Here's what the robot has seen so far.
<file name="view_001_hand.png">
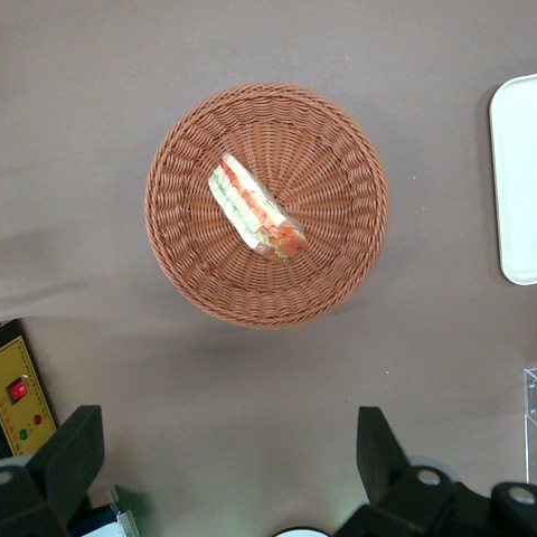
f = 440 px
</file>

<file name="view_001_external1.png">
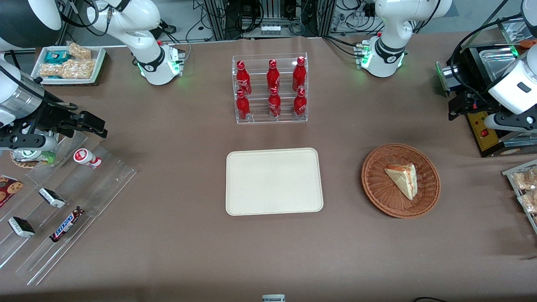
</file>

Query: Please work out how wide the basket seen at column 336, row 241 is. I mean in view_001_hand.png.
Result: 0.291 m
